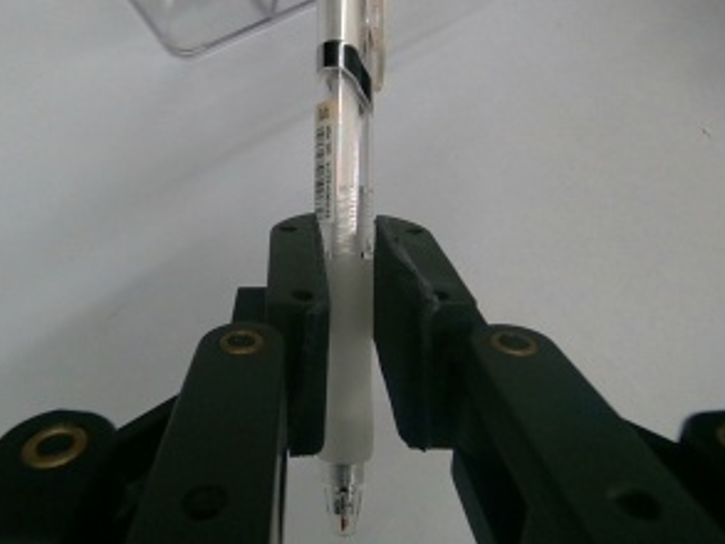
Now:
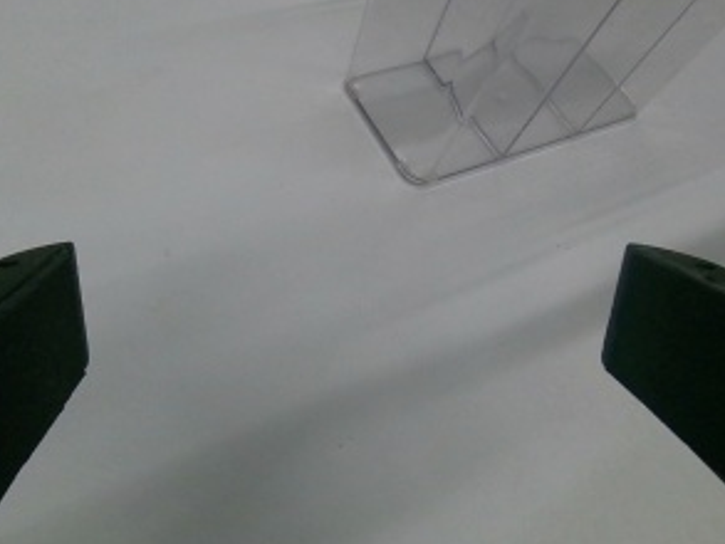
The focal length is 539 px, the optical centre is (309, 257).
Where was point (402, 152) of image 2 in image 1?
[163, 24]
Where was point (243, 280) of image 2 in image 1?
[6, 178]
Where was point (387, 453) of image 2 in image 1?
[162, 314]
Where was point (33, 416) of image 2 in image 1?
on the gripper
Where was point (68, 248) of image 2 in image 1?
on the gripper
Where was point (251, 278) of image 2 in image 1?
[14, 174]
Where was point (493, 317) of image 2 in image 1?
[264, 176]
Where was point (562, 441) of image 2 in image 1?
hidden
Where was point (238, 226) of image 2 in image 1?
out of view
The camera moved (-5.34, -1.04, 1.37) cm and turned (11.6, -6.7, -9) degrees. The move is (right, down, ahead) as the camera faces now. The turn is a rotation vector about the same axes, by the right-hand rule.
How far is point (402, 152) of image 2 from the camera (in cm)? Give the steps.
In image 1: (163, 24)
Lens distortion: small
Without the rotation = (163, 24) rotated by (-11.6, 6.7, 9) degrees = (263, 134)
Disparity in x = 263 - 402 = -139 px
Pixels from centre = 263 - 309 = -46 px
Depth = (focal length * move right - pixels from centre * move ahead) / disparity = (539 * (-5.34) - (-46) * 1.37) / (-139) = (-2878.26 - (-63.02)) / (-139) = -2815.24 / (-139) = 20.3 cm
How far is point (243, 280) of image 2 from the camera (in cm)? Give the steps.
In image 1: (6, 178)
Lens distortion: small
Without the rotation = (6, 178) rotated by (-11.6, 6.7, 9) degrees = (95, 250)
Disparity in x = 95 - 243 = -148 px
Pixels from centre = 95 - 309 = -214 px
Depth = (focal length * move right - pixels from centre * move ahead) / disparity = (539 * (-5.34) - (-214) * 1.37) / (-148) = (-2878.26 - (-293.18)) / (-148) = -2585.08 / (-148) = 17.5 cm
